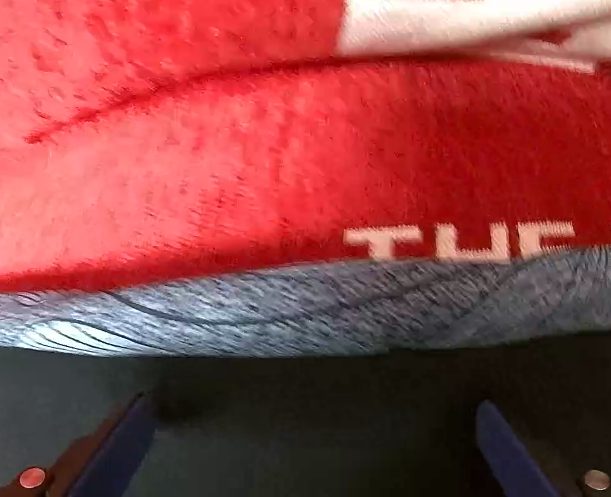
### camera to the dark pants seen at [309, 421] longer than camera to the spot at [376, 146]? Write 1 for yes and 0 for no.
0

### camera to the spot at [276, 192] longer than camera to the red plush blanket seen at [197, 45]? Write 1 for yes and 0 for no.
1

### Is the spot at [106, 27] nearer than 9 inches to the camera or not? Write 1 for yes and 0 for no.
1

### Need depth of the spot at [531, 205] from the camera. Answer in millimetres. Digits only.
148

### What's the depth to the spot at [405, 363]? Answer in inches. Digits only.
4.9

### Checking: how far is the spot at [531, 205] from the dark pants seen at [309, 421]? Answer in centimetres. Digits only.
12.8

